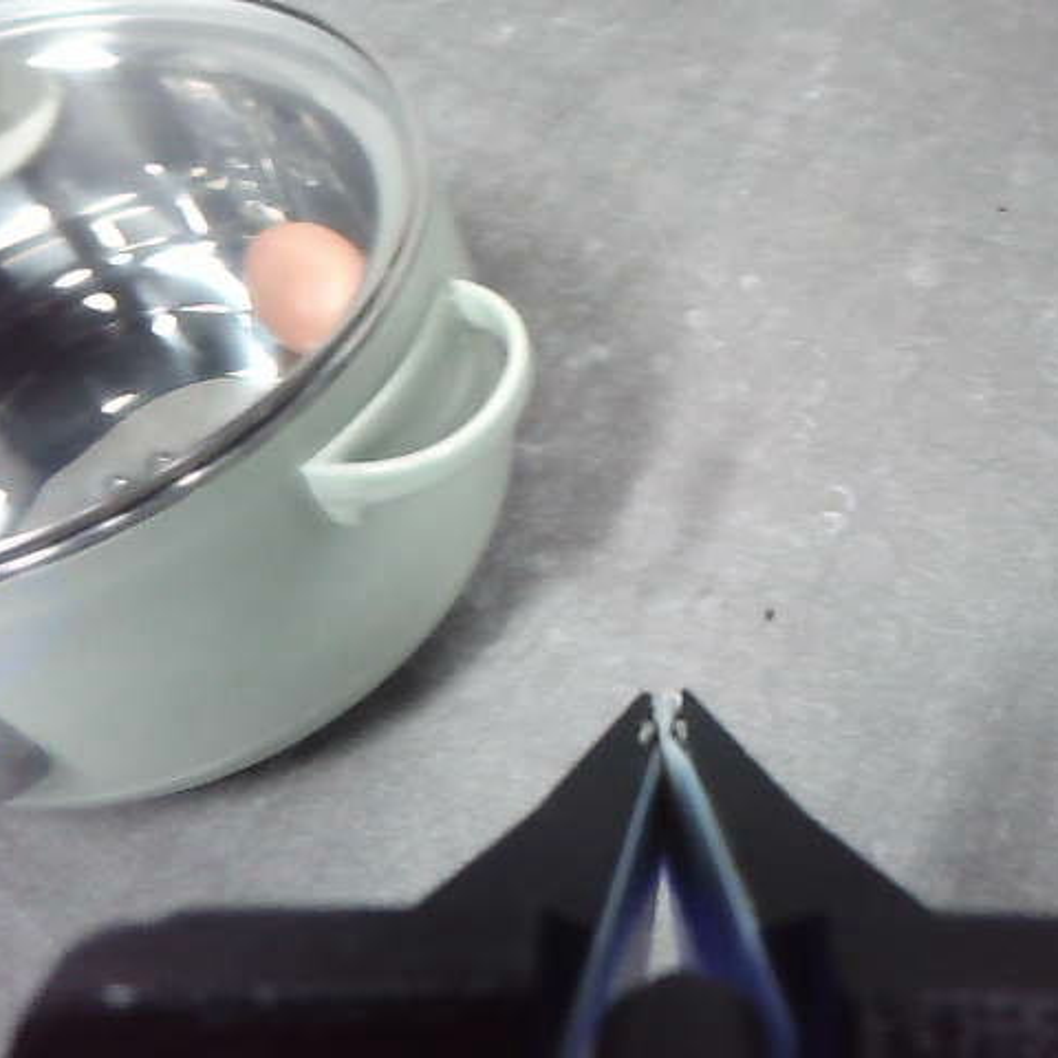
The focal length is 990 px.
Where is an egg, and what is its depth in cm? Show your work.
Position in the image: (303, 265)
Opposite edges: (267, 325), (330, 230)
Size in pixels = sqrt((330 - 267)^2 + (325 - 230)^2) = 114 px
Actual size ≈ 4.0 cm
Depth = focal length * actual size / size in pixels = 990 * 4.0 / 114 = 34.7 cm
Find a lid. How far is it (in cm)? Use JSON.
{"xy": [186, 186], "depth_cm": 35.7}
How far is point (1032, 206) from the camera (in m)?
0.450
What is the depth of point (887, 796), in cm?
30.6
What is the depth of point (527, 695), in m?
0.332
